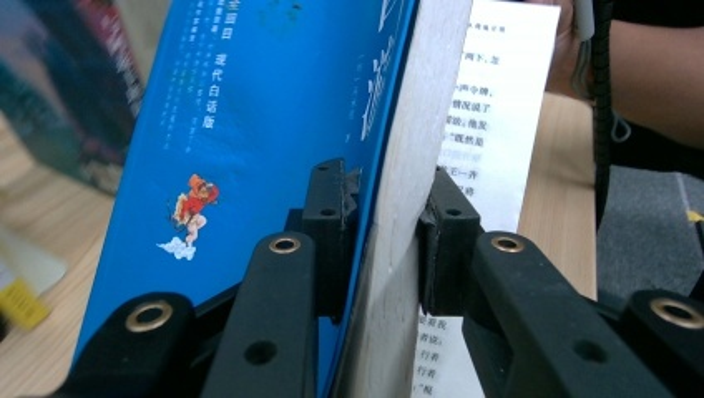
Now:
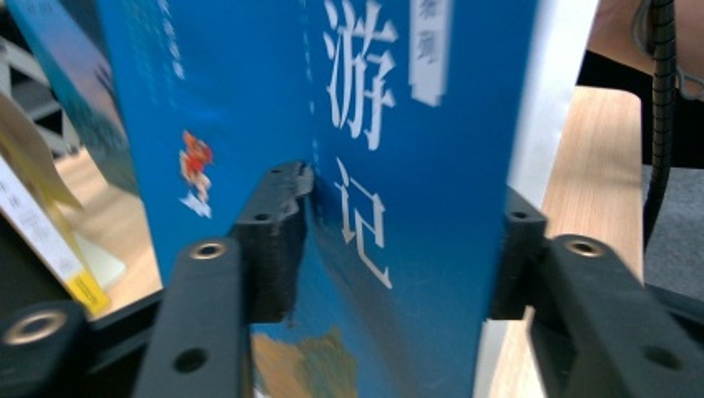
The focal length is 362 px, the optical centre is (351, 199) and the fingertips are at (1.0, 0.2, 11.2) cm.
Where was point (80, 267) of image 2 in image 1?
[10, 275]
